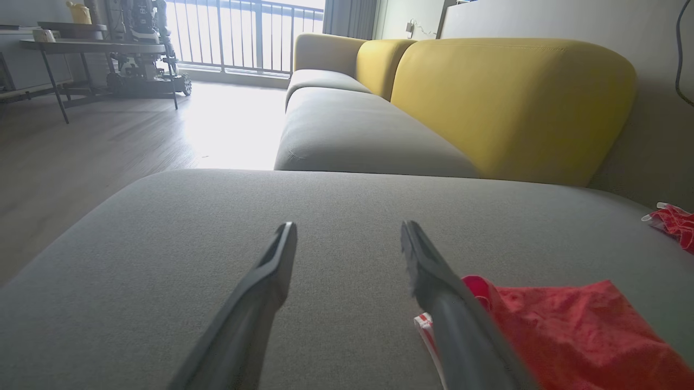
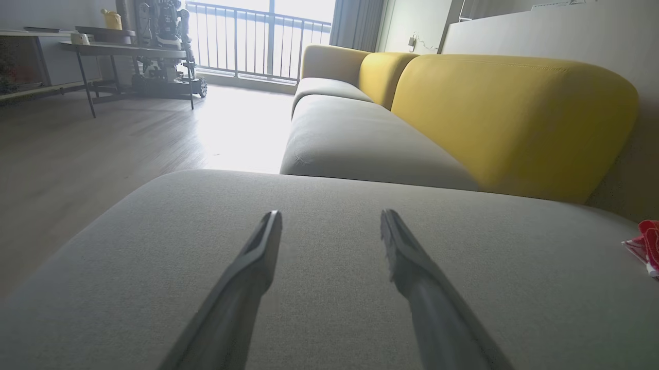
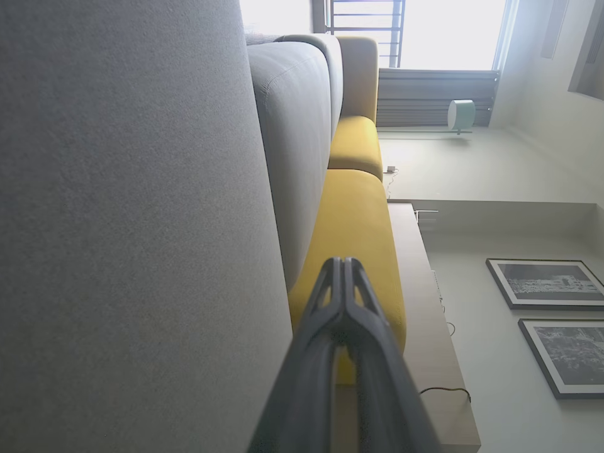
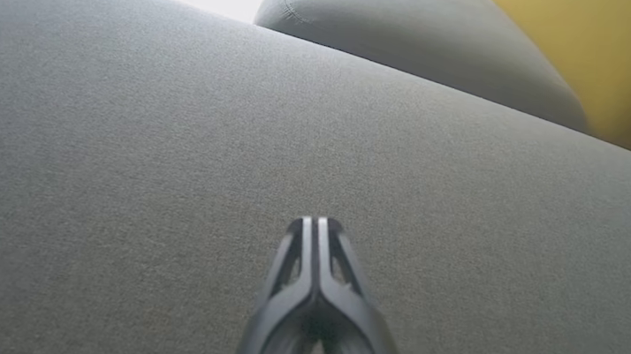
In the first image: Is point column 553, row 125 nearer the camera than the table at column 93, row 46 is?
Yep.
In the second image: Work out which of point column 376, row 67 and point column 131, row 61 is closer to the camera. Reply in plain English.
Weighing point column 376, row 67 against point column 131, row 61 for camera distance, the nearer is point column 376, row 67.
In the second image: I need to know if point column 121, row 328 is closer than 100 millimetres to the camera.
Nope.
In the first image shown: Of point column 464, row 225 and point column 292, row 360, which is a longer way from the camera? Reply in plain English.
Of point column 464, row 225 and point column 292, row 360, the one with the larger depth is point column 464, row 225.
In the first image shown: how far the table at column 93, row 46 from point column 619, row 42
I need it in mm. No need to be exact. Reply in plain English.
In the real scene, the table at column 93, row 46 and point column 619, row 42 are separated by 2545 millimetres, point to point.
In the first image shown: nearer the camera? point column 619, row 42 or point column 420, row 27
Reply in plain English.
Comparing point column 619, row 42 and point column 420, row 27, the smaller distance from the camera belongs to point column 619, row 42.
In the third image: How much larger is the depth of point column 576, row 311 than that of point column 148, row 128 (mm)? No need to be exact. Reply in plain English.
Relative to point column 148, row 128, point column 576, row 311 is further back by 1250 millimetres.
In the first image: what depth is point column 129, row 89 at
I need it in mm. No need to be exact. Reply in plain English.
Relative to the camera, point column 129, row 89 sits at a depth of 2259 millimetres.
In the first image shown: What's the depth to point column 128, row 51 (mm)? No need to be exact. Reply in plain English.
The range from the camera to point column 128, row 51 is 1725 millimetres.
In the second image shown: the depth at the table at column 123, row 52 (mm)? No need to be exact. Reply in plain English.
The depth at the table at column 123, row 52 is 1663 millimetres.
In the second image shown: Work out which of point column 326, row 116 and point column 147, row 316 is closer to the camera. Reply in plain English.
Point column 326, row 116 and point column 147, row 316 differ in depth, and the closer of them is point column 147, row 316.
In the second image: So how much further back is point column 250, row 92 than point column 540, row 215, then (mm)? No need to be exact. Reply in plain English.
The difference in camera distance, point column 250, row 92 minus point column 540, row 215, is 2826 millimetres.
